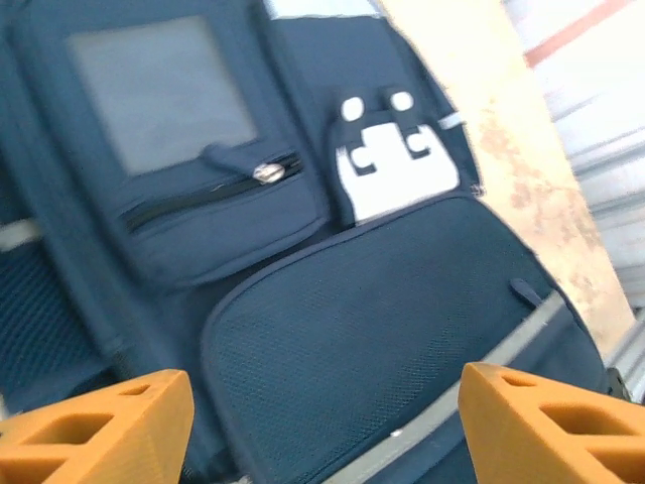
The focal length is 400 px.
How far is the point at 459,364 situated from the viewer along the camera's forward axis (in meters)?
0.246

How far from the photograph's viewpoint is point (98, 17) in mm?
194

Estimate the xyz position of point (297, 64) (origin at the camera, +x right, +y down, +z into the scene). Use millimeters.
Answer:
(-13, -113, 250)

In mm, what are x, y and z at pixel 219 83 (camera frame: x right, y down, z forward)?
(-56, -89, 220)

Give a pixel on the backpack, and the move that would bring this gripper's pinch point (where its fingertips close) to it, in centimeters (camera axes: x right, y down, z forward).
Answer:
[383, 333], offset (3.5, 1.8, 13.3)

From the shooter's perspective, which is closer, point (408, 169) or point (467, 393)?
point (467, 393)

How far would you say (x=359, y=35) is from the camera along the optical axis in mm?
291

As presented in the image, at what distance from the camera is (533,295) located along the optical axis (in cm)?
29.6

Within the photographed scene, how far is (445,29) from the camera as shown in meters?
0.525

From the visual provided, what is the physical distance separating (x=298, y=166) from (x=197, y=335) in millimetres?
111

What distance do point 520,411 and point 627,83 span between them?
0.750m

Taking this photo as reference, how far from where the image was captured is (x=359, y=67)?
0.281m

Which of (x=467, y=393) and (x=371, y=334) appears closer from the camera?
(x=467, y=393)

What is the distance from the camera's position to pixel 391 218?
0.254m

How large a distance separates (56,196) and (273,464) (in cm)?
15.7

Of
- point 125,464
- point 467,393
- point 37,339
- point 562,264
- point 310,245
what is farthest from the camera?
point 562,264

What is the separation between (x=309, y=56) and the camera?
258 millimetres

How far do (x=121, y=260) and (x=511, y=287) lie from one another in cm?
26.0
